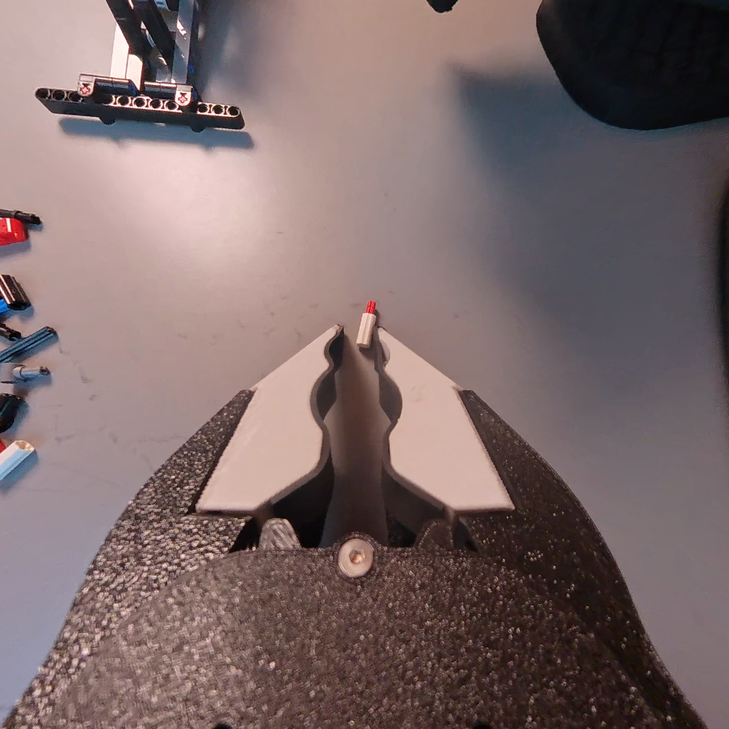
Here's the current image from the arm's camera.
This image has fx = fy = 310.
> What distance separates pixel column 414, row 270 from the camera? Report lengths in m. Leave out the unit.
0.164
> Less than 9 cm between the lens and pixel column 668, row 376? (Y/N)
N
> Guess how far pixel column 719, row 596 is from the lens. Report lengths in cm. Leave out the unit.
13.8
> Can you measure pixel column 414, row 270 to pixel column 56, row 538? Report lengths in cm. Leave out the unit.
20.0
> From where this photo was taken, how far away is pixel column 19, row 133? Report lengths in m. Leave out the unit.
0.166
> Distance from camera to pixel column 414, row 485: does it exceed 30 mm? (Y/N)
Y
